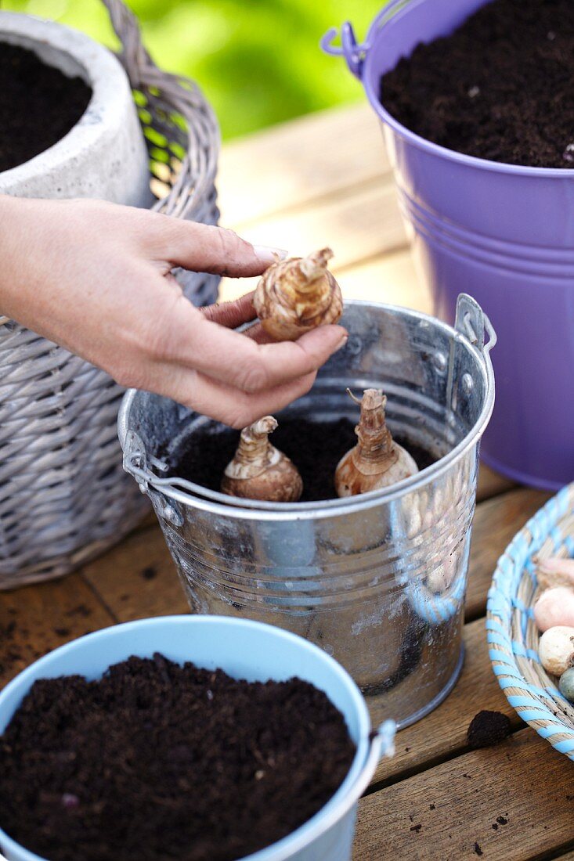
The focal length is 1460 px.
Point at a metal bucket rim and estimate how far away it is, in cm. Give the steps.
Pixel: (325, 506)
Endpoints: (144, 488), (493, 401)
Size in pixels = sqrt((493 - 144)**2 + (488 - 401)**2) = 360 px
Actual size ~ 16.5 cm
Distance = focal length * actual size / size in pixels = 1460 * 16.5 / 360 = 66.9 cm
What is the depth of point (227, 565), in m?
0.704
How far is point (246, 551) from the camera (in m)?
0.686
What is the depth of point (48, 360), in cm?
77.9
